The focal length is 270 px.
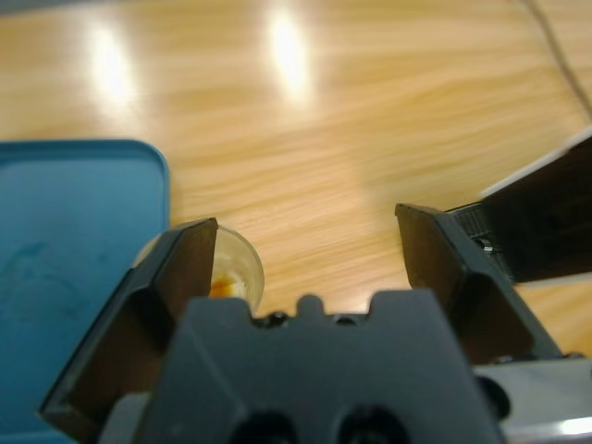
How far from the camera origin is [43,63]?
262mm

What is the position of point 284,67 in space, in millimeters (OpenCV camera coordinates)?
(-20, -193, 307)

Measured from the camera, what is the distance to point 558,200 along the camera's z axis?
20.5 centimetres

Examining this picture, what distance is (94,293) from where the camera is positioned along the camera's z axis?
0.220 metres

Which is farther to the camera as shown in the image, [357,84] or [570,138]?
[570,138]

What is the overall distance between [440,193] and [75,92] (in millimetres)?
383

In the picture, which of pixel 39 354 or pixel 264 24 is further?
pixel 264 24

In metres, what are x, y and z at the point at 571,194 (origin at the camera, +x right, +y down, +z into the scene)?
(0.195, -0.033, 0.195)

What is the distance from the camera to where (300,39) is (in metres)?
0.320

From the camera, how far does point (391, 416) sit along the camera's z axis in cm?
4.0

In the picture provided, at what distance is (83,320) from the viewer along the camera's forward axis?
214 mm

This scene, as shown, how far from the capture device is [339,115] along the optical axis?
0.993 ft

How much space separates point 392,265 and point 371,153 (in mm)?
123

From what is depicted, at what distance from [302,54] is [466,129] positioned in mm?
214

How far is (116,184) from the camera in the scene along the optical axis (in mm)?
244

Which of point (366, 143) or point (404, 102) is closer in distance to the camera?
point (366, 143)

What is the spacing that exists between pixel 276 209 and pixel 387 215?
0.114 metres

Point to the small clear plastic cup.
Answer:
(236, 268)
